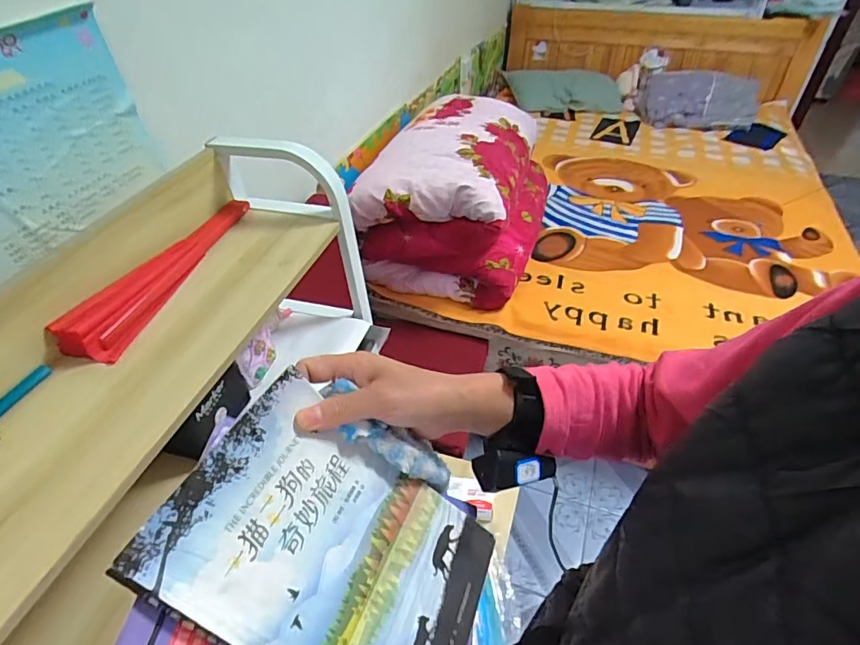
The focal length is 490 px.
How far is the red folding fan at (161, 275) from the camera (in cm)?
63.7
